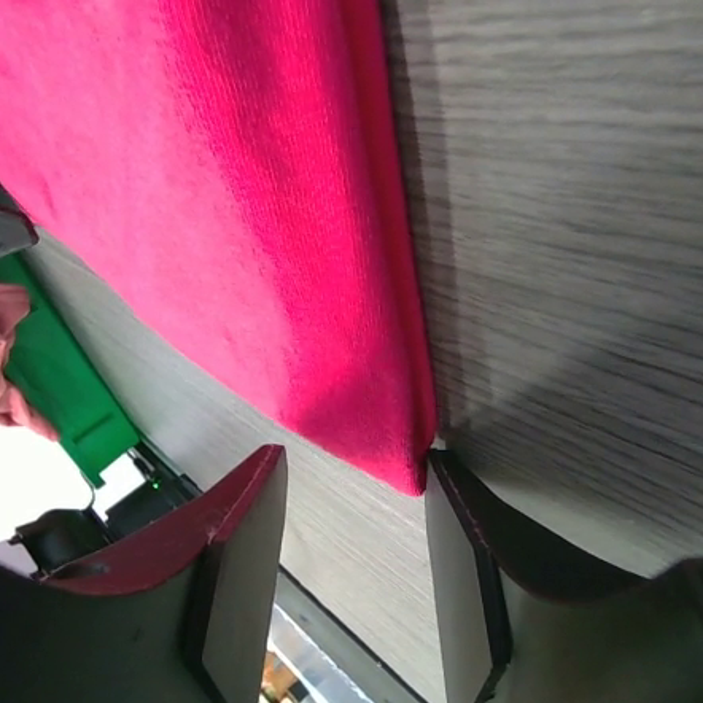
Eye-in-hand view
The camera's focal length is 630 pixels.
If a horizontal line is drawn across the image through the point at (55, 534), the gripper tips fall above it.
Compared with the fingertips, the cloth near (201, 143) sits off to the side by 2.7 centimetres left.
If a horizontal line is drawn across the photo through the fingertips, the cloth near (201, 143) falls above it.
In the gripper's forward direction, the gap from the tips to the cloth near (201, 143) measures 2.1 centimetres.
